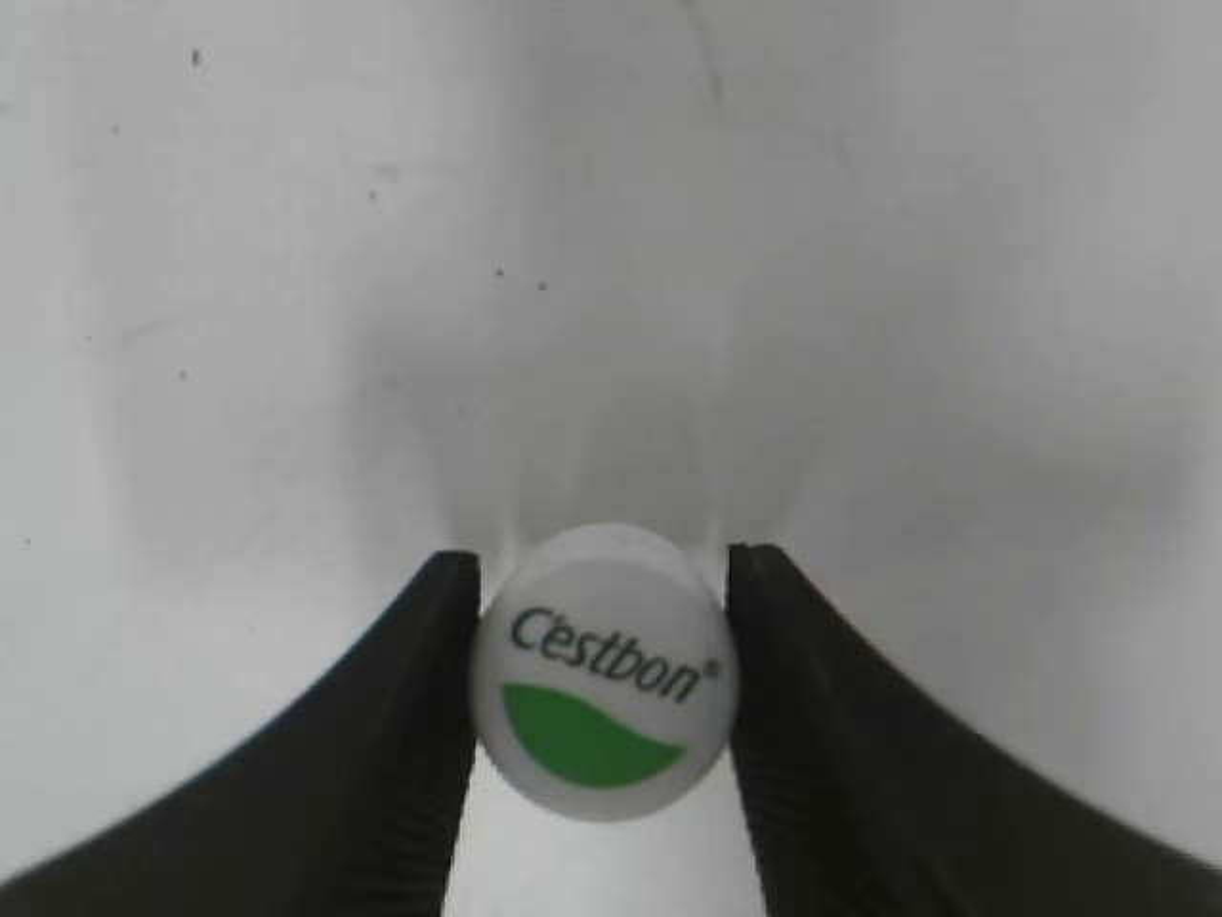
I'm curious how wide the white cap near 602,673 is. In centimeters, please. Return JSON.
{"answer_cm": 3.1}
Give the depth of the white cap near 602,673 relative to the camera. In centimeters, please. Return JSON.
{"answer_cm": 10.8}
